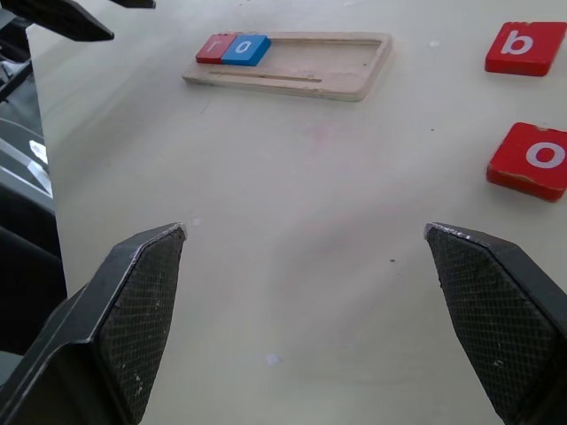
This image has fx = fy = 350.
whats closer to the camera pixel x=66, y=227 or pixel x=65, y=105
Pixel x=66, y=227
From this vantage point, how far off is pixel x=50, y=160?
13.8 in
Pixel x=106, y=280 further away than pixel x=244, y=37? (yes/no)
No
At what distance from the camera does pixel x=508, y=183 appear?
6.0 in
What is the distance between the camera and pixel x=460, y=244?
3.3 in
